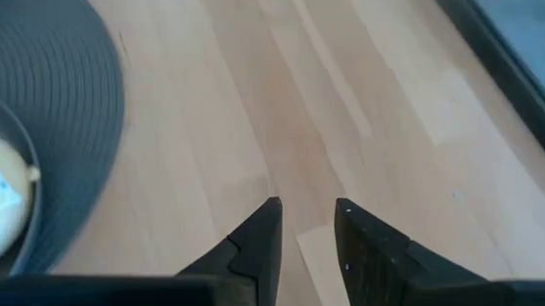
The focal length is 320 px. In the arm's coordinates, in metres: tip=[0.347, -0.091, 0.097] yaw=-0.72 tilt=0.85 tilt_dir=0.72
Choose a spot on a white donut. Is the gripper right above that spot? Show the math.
White donut: pixel (1, 176)
Where the gripper would land: (275, 269)
Offset right in the picture ≈ -0.145 m
Offset up in the picture ≈ 0.034 m
Picture right, in the arm's axes = (cos(yaw), sin(yaw)) = (cos(-0.72), sin(-0.72)) = (0.752, -0.659)
Picture up, in the arm's axes = (-sin(yaw), cos(yaw)) = (0.659, 0.752)
Move = offset right * picture right + offset up * picture up = -0.145 * (0.752, -0.659) + 0.034 * (0.659, 0.752) = (-0.087, 0.121) m
Target = tip + move = (0.347, -0.091) + (-0.087, 0.121) = (0.260, 0.030) m
Distance to move = sqrt((-0.087)^2 + 0.121^2) = 0.149 m
Lined up (within 0.02 m)? 0.149 >= 0.02, so no
